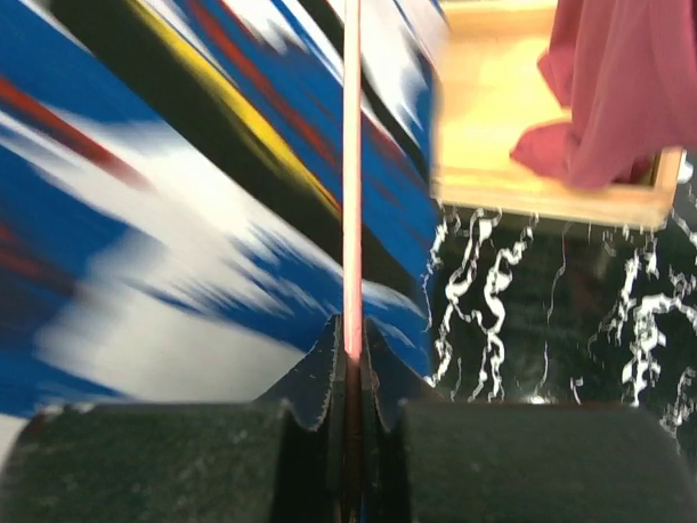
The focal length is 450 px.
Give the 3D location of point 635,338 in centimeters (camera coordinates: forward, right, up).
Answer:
(39.4, 26.0, -7.0)

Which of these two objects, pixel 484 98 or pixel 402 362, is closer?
pixel 402 362

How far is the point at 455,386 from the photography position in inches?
17.45

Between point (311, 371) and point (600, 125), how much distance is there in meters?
0.265

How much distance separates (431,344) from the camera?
0.466m

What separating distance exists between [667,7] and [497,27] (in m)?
0.384

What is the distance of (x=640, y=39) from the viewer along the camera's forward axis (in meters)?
0.209

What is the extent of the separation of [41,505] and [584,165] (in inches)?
13.91

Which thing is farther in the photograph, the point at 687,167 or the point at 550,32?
the point at 550,32

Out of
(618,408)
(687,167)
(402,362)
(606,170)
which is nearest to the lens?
(618,408)

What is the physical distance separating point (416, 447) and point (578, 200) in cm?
44.0

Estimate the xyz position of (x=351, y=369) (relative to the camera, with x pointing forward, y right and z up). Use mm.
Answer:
(97, 1, -24)

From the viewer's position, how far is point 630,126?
24.9 cm

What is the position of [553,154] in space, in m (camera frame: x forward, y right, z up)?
(0.447, 0.208, 0.108)

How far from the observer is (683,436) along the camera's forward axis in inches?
14.11

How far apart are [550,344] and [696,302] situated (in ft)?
0.420

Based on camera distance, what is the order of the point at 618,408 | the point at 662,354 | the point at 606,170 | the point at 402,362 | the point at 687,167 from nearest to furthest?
the point at 618,408 → the point at 402,362 → the point at 606,170 → the point at 662,354 → the point at 687,167

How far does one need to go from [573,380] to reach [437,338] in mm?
133

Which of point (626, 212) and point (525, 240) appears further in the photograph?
point (525, 240)

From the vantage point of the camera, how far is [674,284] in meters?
0.394

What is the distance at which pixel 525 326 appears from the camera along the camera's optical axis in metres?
0.435

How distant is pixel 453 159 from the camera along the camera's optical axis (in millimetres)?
517

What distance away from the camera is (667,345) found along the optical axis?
1.255 ft
